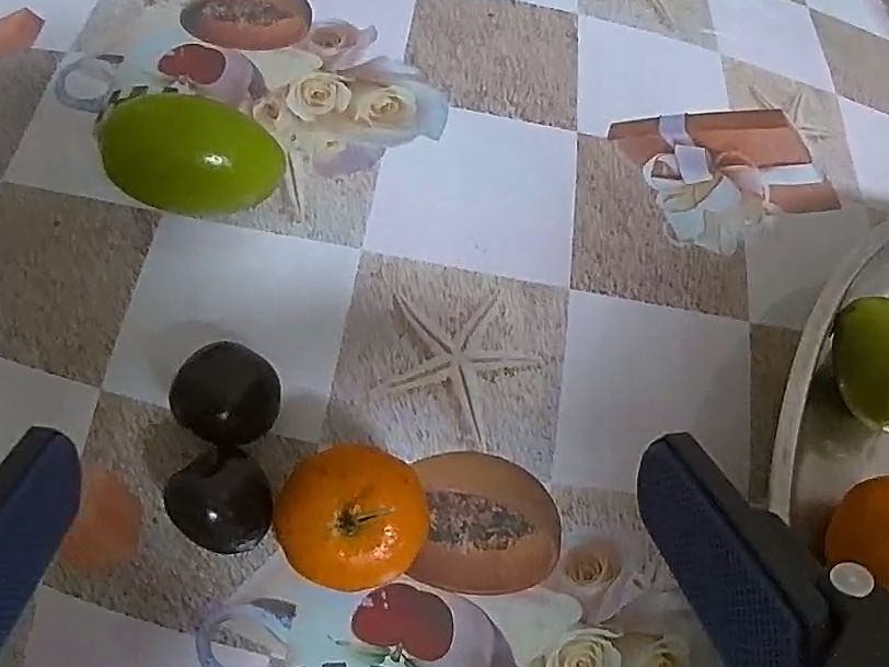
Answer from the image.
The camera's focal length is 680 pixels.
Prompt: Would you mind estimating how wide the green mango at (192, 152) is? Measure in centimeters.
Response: 3.7 cm wide.

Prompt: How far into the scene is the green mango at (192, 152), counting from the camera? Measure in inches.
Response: Estimated at 7.6 in.

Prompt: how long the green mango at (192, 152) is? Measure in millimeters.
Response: I'd say 60 mm.

